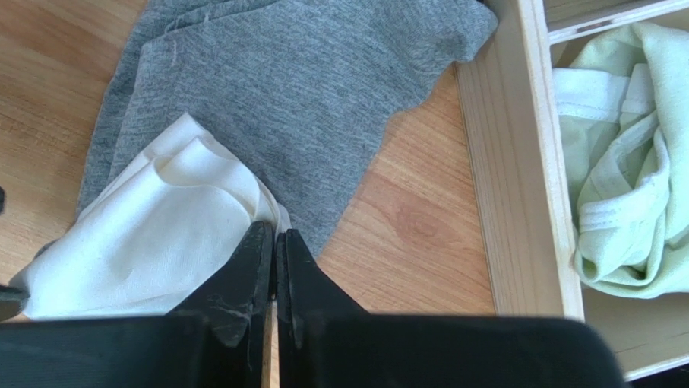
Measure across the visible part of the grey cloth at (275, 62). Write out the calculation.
Actual span: about 10.3 cm
Edges: (131, 36), (429, 90)
Apparent span = sqrt((429 - 131)^2 + (90 - 36)^2) = 303 px
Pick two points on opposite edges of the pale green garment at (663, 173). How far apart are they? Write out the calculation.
Actual span: about 7.8 cm
Edges: (663, 27), (663, 293)
Apparent span = 293 - 27 = 266 px
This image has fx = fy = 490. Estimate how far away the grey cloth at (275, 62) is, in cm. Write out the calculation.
Distance = focal length * actual span / apparent span = 490 * 10.3 / 303 = 16.7 cm
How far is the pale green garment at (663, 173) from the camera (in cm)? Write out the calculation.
Distance = focal length * actual span / apparent span = 490 * 7.8 / 266 = 14.4 cm
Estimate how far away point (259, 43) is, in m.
0.16
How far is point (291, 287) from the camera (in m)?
0.09
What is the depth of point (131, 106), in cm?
16.0
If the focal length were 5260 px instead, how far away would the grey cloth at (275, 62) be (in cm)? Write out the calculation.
Distance = focal length * actual span / apparent span = 5260 * 10.3 / 303 = 178.8 cm
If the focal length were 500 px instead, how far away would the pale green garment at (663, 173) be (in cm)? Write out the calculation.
Distance = focal length * actual span / apparent span = 500 * 7.8 / 266 = 14.7 cm
